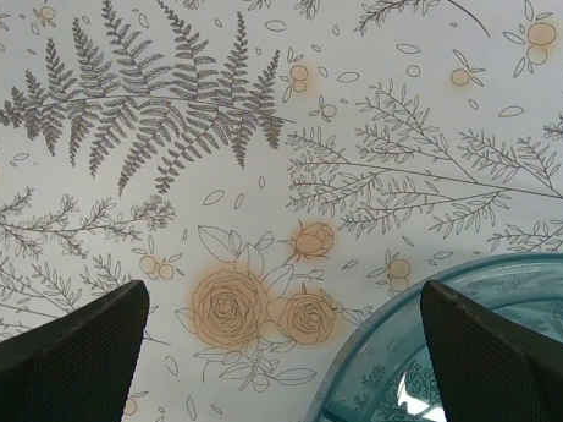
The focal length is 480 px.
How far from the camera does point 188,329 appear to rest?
24.8cm

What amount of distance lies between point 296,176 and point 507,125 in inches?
4.12

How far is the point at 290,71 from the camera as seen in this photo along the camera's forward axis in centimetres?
24.3

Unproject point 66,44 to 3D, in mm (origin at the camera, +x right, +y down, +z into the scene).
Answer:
(-114, -88, 258)

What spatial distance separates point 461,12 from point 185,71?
13.9cm

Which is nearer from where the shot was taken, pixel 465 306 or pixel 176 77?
pixel 465 306

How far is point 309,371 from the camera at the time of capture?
0.788 feet

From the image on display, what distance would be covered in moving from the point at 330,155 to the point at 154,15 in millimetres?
117

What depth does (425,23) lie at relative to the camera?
23.5 centimetres

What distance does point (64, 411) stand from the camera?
0.305 ft

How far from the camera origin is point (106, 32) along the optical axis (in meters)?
0.26

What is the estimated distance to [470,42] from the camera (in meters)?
0.23

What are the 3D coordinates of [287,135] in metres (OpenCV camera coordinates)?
(0.003, -0.038, 0.243)

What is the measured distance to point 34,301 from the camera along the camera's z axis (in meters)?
0.26

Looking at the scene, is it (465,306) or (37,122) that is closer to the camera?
(465,306)

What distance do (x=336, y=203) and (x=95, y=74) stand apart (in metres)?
0.14

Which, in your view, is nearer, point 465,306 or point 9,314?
point 465,306

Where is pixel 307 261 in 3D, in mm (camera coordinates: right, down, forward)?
(13, 25, 241)

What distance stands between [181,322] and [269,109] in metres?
0.12

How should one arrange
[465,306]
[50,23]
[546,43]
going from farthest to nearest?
[50,23], [546,43], [465,306]

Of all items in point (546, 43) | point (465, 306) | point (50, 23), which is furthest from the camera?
point (50, 23)

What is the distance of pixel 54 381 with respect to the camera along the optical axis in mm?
89

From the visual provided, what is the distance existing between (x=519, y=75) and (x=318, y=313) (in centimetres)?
15.1
